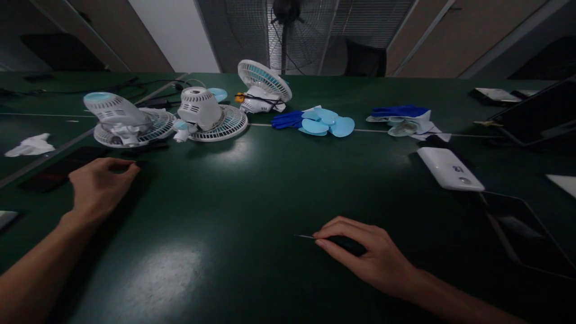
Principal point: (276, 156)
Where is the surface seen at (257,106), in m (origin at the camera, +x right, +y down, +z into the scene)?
(-0.069, -0.238, 0.500)

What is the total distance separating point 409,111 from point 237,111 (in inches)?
22.83

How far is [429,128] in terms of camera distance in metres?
0.46

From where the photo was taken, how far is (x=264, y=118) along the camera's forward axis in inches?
20.37

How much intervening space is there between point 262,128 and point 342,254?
1.461 feet

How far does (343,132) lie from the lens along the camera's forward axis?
1.441 feet

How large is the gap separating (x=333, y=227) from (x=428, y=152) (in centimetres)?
39.4

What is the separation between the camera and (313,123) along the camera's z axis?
44.8 cm

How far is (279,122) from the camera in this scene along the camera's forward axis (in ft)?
1.59

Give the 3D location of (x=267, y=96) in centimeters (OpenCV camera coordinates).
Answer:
(-3.2, -27.3, 47.9)

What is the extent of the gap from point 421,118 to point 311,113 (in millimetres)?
341

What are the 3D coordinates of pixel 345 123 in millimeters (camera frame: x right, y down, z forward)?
(223, -142, 454)

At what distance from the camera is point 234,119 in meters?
0.45

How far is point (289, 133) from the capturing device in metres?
0.47

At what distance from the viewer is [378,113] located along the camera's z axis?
1.656 feet

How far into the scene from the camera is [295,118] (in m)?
0.49

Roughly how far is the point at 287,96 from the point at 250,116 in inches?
6.35
